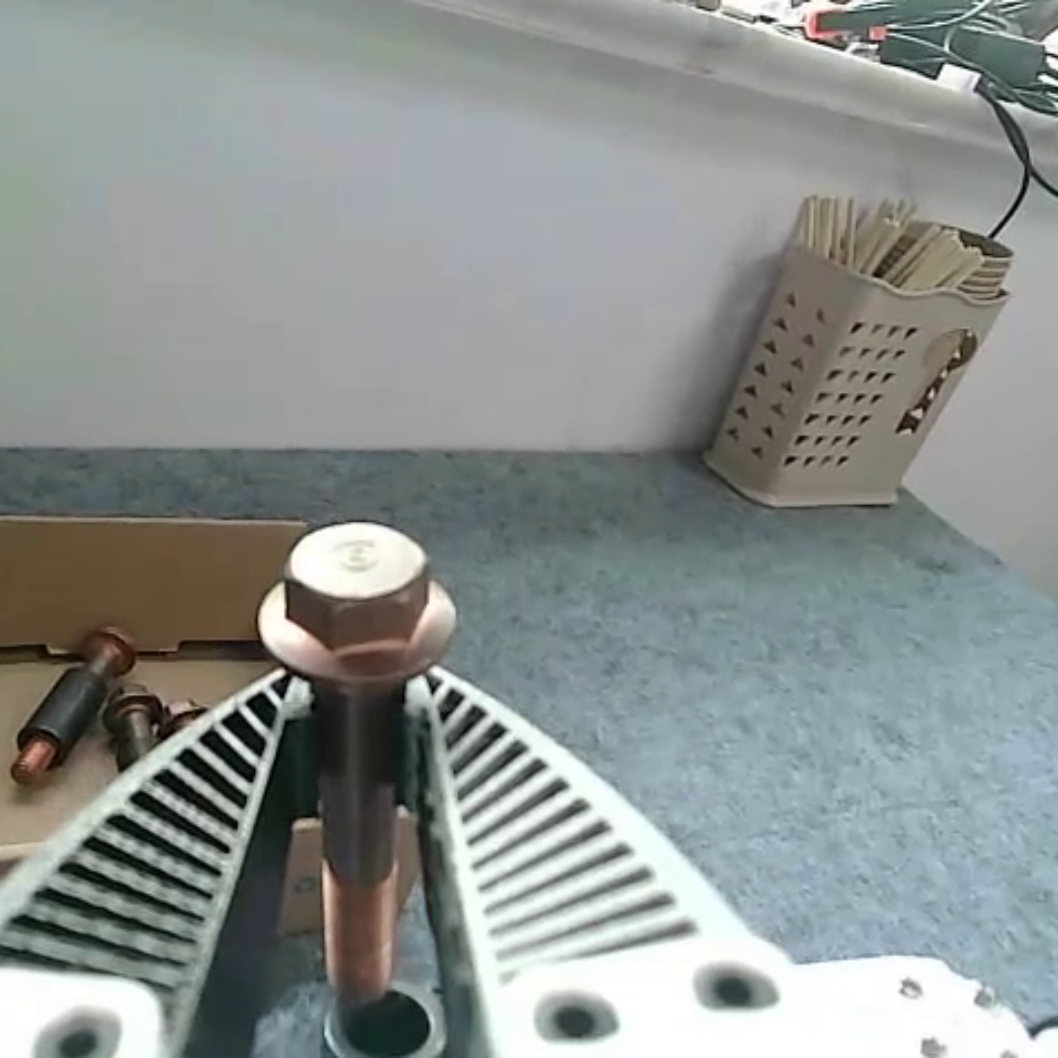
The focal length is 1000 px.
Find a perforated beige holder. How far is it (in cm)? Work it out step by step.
Location: (859, 361)
Opposite edges: (804, 505), (891, 289)
Size in the image = √((891 - 804)² + (505 - 289)²) = 233 px
True size ≈ 15.2 cm
Depth = focal length × true size / size in the image = 1000 × 15.2 / 233 = 65.2 cm
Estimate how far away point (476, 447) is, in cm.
63.2
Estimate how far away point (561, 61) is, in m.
0.510
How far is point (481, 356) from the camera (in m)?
0.595
